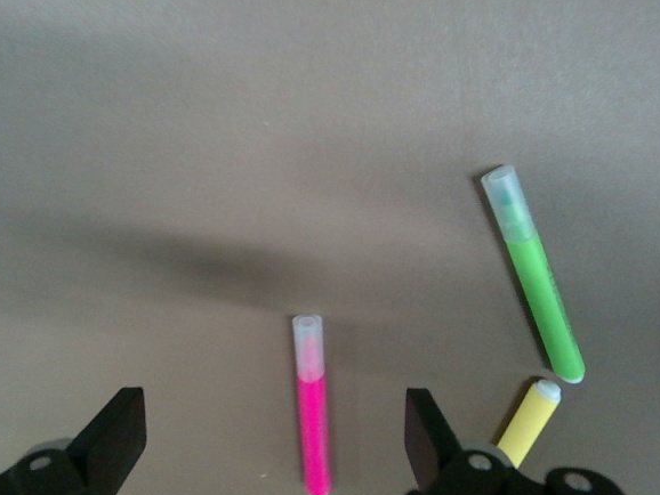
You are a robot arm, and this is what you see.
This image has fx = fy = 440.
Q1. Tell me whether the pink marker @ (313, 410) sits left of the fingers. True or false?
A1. false

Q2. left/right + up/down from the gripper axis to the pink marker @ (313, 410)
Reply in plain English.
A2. Aligning the claw with the pink marker @ (313, 410) in the gripper frame takes 2 cm right and 4 cm down.

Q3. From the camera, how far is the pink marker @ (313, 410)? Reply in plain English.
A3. Seen from the camera, the pink marker @ (313, 410) lies at a depth of 26 cm.

